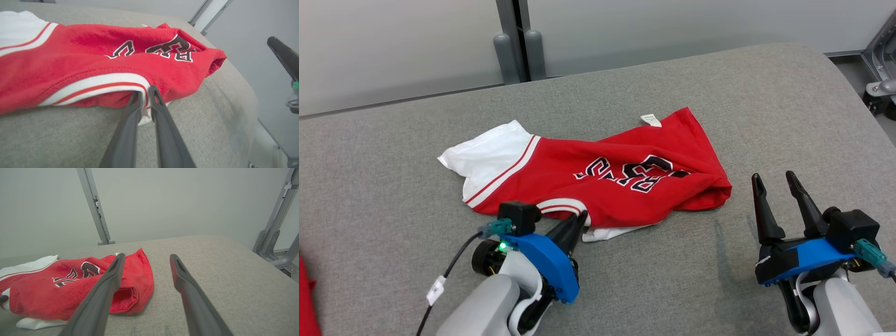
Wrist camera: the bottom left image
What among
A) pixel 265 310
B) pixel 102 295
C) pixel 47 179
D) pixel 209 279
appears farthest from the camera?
pixel 47 179

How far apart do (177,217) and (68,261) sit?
57.5 centimetres

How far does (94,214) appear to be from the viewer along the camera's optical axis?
63.7cm

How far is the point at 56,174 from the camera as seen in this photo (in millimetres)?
522

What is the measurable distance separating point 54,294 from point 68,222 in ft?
2.071

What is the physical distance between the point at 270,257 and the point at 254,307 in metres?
0.746

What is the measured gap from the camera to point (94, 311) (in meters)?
0.058

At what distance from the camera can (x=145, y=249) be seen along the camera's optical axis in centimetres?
36.0

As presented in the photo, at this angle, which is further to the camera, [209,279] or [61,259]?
[61,259]

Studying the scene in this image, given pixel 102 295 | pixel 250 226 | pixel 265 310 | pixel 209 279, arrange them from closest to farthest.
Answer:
pixel 102 295
pixel 265 310
pixel 209 279
pixel 250 226

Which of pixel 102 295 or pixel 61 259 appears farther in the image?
pixel 61 259

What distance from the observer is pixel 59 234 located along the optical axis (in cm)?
68.5

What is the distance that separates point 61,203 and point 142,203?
431mm

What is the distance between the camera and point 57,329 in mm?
170

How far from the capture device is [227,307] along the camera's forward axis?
0.180 metres

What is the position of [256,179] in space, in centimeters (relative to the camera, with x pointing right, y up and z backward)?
(54.7, 36.9, -55.2)

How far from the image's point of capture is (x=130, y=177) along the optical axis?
0.544m

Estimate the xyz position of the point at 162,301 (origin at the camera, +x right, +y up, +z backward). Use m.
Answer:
(0.023, -0.089, -0.199)

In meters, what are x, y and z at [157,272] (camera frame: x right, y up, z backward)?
(0.019, -0.049, -0.260)

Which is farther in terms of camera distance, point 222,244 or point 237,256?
point 222,244

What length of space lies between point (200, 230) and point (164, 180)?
1.182 ft

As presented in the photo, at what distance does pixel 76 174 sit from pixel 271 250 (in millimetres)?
1168

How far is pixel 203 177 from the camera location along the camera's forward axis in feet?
1.799
